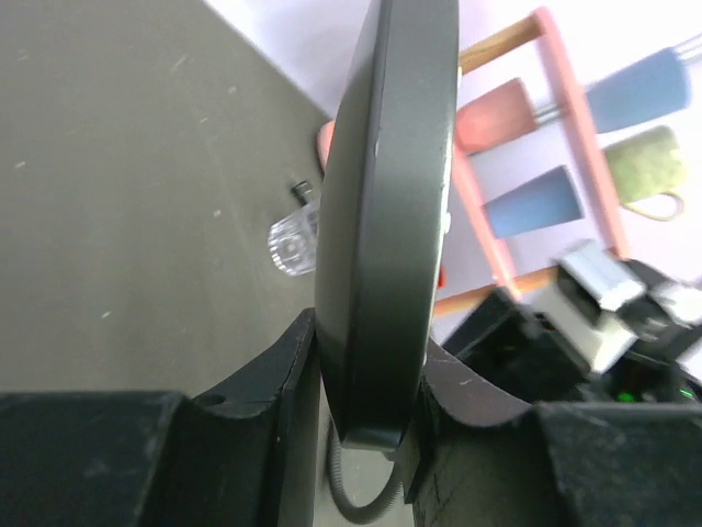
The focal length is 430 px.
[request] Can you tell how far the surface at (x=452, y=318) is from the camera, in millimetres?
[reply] Estimated at 920 millimetres.
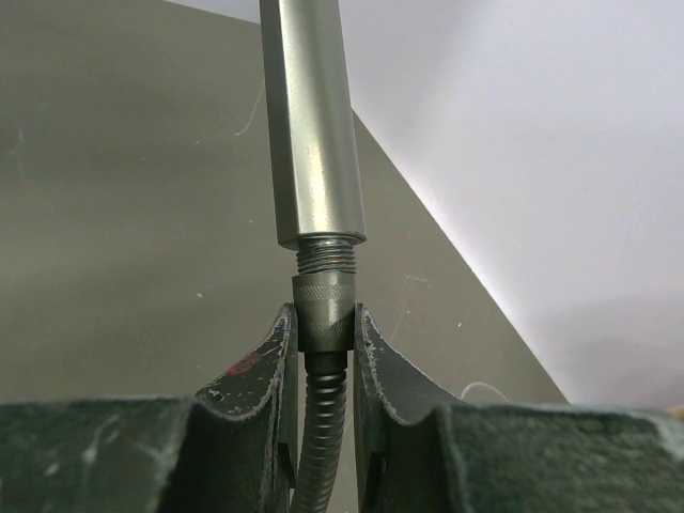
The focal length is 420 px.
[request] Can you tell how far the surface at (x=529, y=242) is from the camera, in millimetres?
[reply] Estimated at 611 millimetres.
